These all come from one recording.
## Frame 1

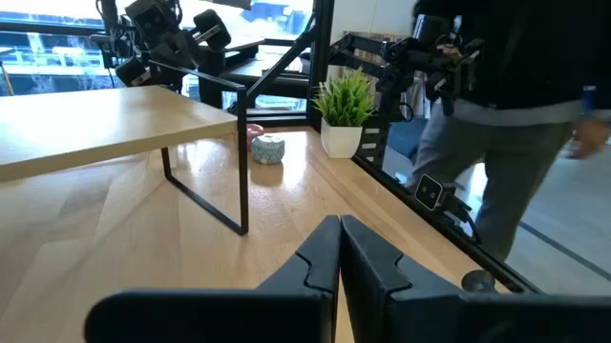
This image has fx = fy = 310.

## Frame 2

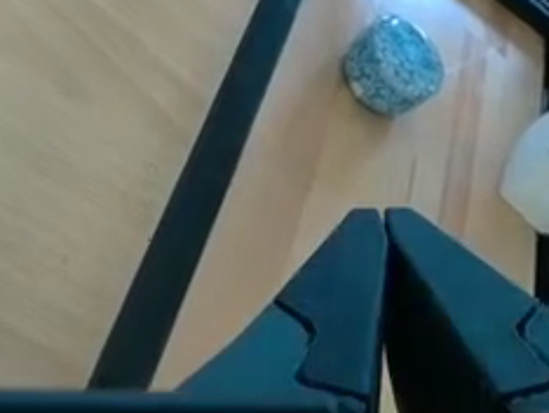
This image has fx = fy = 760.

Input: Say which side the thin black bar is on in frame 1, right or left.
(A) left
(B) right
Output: B
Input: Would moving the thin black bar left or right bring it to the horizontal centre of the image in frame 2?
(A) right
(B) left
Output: A
